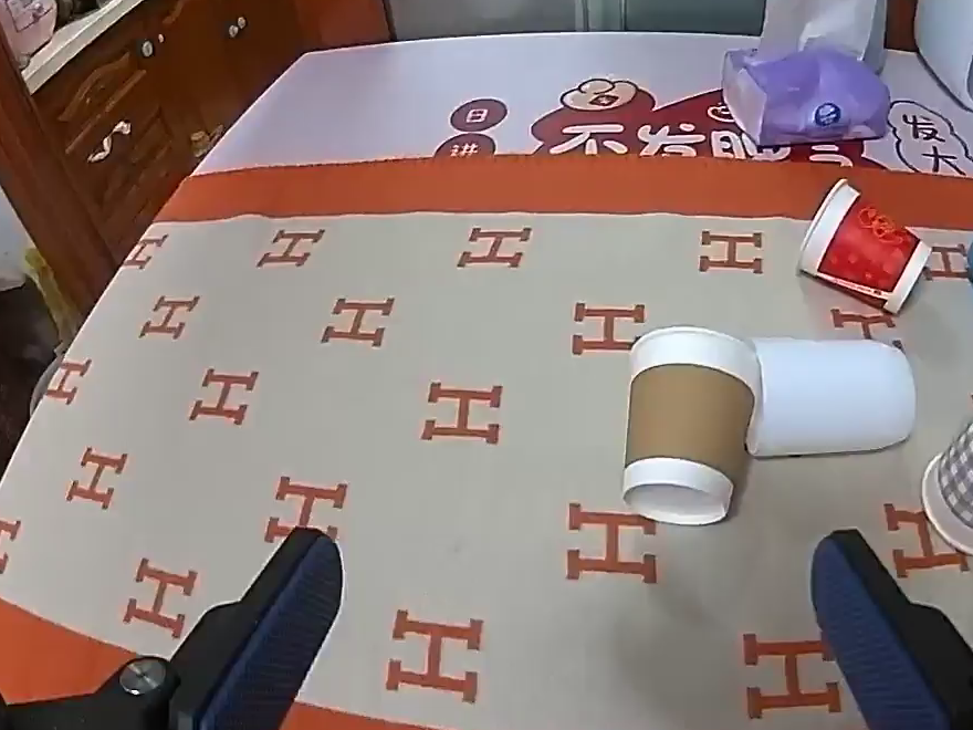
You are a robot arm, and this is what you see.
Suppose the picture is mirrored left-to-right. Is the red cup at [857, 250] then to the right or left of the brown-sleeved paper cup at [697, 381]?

Left

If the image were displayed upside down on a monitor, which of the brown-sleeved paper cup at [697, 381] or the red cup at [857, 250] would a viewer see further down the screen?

The red cup

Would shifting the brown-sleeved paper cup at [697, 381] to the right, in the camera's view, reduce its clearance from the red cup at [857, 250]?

Yes

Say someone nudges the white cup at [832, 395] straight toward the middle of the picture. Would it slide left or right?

Left

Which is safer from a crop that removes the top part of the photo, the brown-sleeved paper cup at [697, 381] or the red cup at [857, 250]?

The brown-sleeved paper cup

